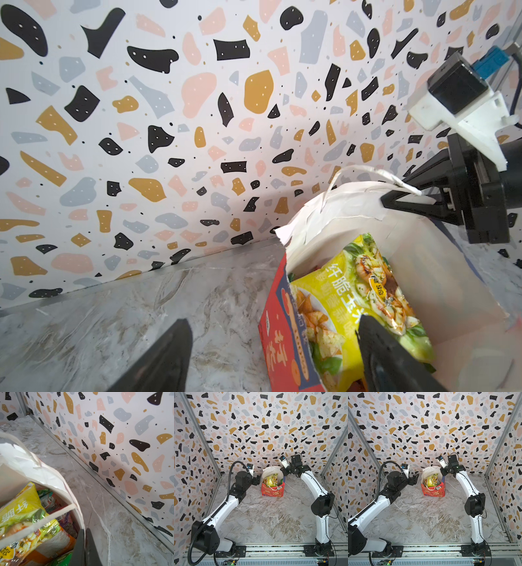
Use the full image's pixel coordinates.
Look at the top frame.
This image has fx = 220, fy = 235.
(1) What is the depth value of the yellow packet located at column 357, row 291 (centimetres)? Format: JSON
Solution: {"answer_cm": 24.8}
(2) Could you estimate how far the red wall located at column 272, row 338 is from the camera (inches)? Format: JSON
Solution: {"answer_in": 11.0}
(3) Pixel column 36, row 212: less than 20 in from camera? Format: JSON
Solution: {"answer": true}
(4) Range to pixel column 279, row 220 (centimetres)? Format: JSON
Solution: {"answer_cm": 56.4}
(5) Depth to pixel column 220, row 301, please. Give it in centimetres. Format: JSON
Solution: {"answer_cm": 43.7}
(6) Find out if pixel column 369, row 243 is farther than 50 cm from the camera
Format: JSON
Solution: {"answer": false}
